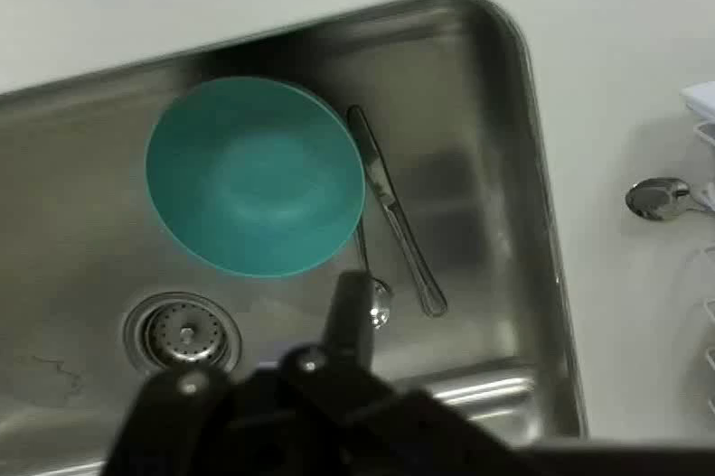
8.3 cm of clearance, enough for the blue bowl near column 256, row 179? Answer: no
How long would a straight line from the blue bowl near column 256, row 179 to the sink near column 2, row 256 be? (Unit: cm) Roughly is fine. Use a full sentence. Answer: Measured point to point, the blue bowl near column 256, row 179 and the sink near column 2, row 256 are 25 cm apart.
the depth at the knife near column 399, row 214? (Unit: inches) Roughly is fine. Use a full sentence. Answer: The z-distance from the camera to the knife near column 399, row 214 is 24 in.
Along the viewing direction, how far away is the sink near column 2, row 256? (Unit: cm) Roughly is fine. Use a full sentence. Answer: The sink near column 2, row 256 lies at roughly 62 cm from the camera.
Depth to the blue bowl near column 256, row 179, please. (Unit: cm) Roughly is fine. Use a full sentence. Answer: The blue bowl near column 256, row 179 lies at roughly 59 cm from the camera.
